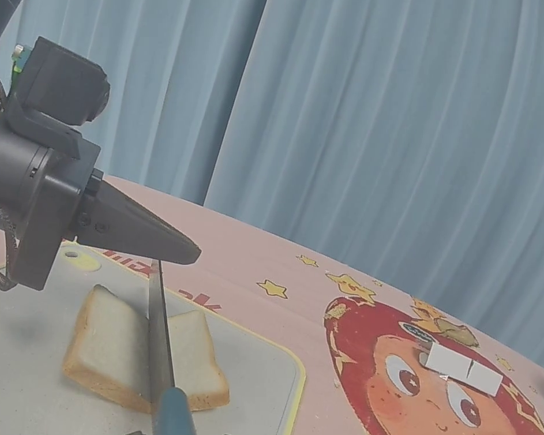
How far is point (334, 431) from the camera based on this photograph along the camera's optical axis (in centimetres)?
17.0

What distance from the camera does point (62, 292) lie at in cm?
18.6

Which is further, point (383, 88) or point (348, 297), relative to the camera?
point (383, 88)

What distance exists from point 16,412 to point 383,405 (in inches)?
10.21

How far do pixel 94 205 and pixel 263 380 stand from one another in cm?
15.7

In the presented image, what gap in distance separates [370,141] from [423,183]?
8.39 inches

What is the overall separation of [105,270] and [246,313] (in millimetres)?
138

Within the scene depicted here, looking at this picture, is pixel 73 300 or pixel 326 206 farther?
pixel 326 206

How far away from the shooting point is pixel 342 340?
0.290m

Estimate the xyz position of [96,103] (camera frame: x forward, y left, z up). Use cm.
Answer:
(11.8, 7.4, 5.5)

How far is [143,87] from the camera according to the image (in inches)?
42.54

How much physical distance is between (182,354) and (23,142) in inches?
5.48

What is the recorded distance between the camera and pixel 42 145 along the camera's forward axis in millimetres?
107

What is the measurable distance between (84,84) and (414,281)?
1.118 meters

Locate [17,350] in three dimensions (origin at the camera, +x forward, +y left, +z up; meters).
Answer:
(0.119, 0.144, -0.072)

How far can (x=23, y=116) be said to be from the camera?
0.323 feet

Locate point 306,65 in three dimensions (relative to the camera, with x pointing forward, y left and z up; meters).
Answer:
(0.981, -0.128, 0.495)

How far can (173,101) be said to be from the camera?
3.423ft

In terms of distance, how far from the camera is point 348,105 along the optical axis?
3.365 feet

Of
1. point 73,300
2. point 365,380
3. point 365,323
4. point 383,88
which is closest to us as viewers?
point 73,300

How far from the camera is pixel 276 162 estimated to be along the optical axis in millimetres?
1038

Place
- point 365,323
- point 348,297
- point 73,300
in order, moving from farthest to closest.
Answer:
point 348,297
point 365,323
point 73,300

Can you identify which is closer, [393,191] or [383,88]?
[383,88]
